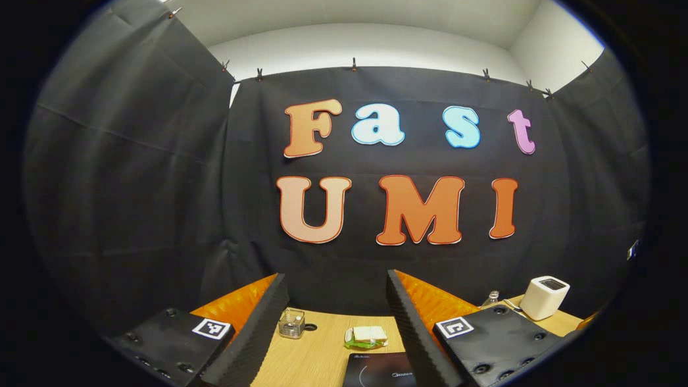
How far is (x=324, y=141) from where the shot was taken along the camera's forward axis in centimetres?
89.9

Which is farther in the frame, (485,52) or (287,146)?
(485,52)

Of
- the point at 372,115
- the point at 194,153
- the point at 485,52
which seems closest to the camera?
the point at 194,153

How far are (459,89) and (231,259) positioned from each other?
144.9 cm

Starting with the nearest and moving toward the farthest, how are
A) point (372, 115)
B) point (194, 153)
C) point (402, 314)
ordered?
point (402, 314)
point (194, 153)
point (372, 115)

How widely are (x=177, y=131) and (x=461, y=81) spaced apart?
1.372m

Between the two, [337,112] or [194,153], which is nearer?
[194,153]

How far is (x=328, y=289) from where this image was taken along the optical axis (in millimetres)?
790

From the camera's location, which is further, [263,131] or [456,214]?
[263,131]

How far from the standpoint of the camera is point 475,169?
77.4cm

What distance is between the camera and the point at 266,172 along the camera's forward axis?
91.5 cm

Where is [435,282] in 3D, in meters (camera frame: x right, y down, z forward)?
(0.378, 0.420, 0.734)

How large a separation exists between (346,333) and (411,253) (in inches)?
16.67

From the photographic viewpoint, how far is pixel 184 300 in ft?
1.514

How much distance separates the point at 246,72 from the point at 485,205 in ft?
5.485

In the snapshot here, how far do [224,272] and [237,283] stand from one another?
98mm

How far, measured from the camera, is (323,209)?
840mm

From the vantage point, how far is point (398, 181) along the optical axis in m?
0.806

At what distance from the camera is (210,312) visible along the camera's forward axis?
0.253ft

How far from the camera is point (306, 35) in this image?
1.464 meters

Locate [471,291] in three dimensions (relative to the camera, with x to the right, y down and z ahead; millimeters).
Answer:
(559, 495, 702)

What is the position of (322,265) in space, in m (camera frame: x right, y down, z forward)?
(-0.083, 0.334, 0.807)

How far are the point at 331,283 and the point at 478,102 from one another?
3.936 ft
